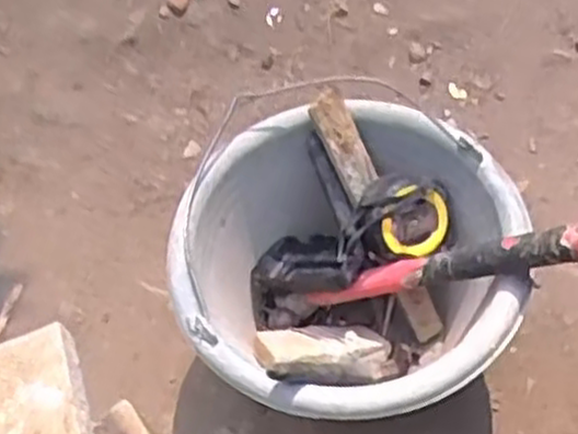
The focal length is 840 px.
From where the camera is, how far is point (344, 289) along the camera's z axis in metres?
0.652

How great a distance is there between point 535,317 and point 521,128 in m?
0.202

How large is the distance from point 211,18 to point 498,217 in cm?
43.3

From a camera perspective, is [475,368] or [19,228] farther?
[19,228]

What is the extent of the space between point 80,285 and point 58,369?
0.367 meters

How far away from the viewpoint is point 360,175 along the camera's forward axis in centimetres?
66.3

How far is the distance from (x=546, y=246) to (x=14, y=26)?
64.6cm

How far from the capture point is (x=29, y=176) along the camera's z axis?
848 mm

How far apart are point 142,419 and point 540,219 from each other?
1.321 ft

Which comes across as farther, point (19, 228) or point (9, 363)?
point (19, 228)

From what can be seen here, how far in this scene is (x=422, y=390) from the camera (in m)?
0.543

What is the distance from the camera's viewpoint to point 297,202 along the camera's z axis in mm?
709

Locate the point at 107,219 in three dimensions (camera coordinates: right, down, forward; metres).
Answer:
(-0.178, 0.003, 0.822)

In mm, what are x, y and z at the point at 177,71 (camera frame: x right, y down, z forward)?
(-118, -154, 889)

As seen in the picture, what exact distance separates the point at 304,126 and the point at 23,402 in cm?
32.4

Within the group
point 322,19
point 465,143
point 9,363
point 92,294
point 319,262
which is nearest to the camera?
point 9,363

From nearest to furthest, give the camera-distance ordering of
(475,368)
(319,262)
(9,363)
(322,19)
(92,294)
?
(9,363)
(475,368)
(319,262)
(92,294)
(322,19)

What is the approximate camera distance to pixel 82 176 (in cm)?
84.2

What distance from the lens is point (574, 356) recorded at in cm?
70.6

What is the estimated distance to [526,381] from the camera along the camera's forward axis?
0.692 m

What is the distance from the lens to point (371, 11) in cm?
89.3

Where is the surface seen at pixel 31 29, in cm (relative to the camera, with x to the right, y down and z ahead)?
(-28.3, -20.6, 91.6)

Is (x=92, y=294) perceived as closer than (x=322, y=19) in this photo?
Yes
